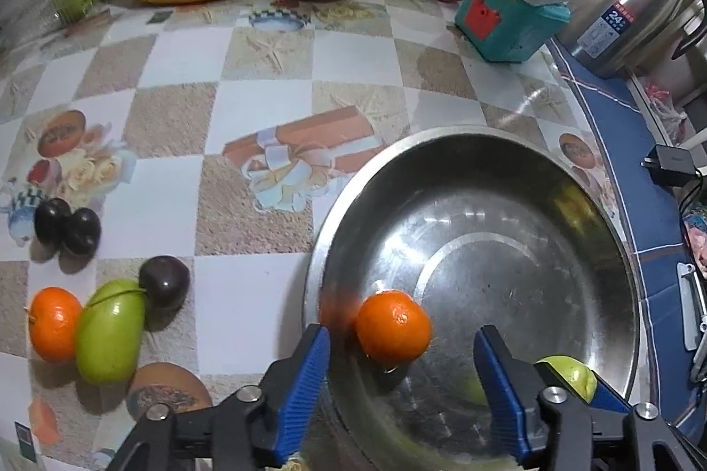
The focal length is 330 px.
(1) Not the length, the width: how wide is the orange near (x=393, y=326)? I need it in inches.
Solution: 1.5 inches
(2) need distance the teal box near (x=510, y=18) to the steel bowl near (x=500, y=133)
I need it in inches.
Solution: 5.2 inches
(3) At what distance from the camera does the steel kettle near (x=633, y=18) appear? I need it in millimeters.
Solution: 273 millimeters
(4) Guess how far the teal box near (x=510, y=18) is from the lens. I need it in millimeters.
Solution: 227 millimeters
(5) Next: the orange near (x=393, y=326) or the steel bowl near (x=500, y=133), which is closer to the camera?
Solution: the orange
